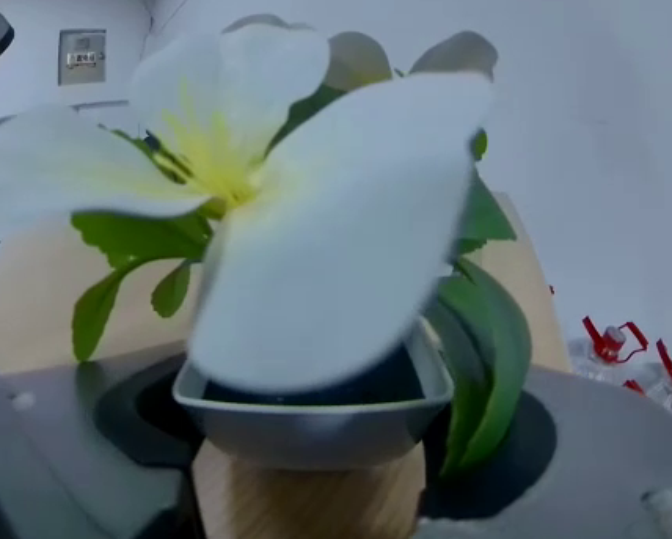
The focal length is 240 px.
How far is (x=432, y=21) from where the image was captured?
444 mm

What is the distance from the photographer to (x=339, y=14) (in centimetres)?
55.0

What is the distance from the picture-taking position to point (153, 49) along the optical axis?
121.5 centimetres

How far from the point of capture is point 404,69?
1.842ft

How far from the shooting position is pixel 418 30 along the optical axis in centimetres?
47.9

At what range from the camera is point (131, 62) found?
1178mm

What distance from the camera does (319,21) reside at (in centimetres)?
59.3
